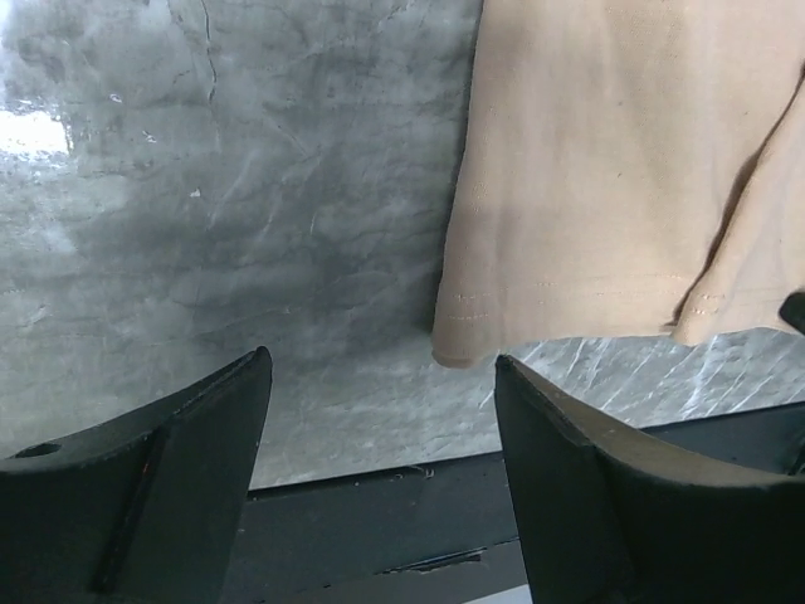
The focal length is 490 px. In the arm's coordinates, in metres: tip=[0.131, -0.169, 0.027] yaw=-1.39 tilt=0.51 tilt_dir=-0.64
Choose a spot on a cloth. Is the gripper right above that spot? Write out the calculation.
Cloth: pixel (630, 204)
Going straight down, the gripper lands at: (360, 327)
Gap right in the image: about 0.099 m
Gap up in the image: about 0.034 m
Image right, in the arm's axes = (cos(yaw), sin(yaw)) = (cos(-1.39), sin(-1.39)) = (0.180, -0.984)
Image up, in the arm's axes = (-sin(yaw), cos(yaw)) = (0.984, 0.180)
Move = gap right * image right + gap up * image up = 0.099 * (0.180, -0.984) + 0.034 * (0.984, 0.180) = (0.051, -0.091) m
New position = tip + move = (0.131, -0.169) + (0.051, -0.091) = (0.182, -0.260) m
Distance to move = sqrt(0.051^2 + (-0.091)^2) = 0.104 m
Lined up (within 0.02 m)? 0.104 >= 0.02, so no
